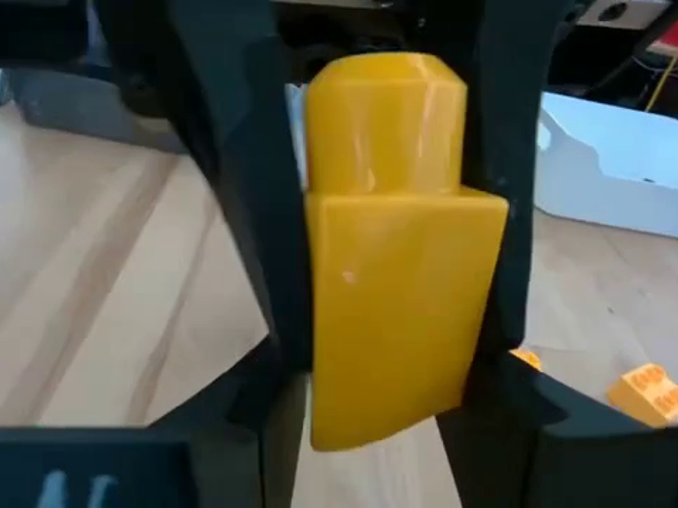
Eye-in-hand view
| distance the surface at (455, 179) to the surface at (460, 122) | 0.3 inches |
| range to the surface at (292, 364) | 2.9 inches |
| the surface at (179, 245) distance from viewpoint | 12.0 inches |
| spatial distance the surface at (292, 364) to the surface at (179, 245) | 9.9 inches |
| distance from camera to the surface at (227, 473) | 1.8 inches |
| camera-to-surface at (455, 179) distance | 2.8 inches |
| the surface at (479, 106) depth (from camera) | 2.8 inches |
